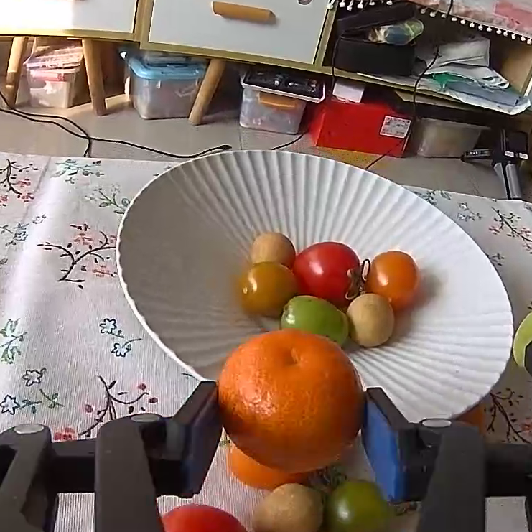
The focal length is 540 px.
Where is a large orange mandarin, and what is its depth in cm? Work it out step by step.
Position in the image: (288, 386)
Edges: (281, 329), (301, 472)
Span in pixels = √((301 - 281)² + (472 - 329)²) = 144 px
Real span ≈ 3.9 cm
Distance = focal length × real span / span in pixels = 540 × 3.9 / 144 = 14.6 cm
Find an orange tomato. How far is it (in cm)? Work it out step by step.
Position in the image: (392, 276)
Edges: (372, 261), (416, 293)
Span in pixels = √((416 - 372)² + (293 - 261)²) = 54 px
Real span ≈ 3.0 cm
Distance = focal length × real span / span in pixels = 540 × 3.0 / 54 = 30.0 cm
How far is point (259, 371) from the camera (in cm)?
13.7
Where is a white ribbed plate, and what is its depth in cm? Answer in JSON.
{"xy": [189, 231], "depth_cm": 28.6}
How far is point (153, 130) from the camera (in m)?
1.125
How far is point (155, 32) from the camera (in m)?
0.998
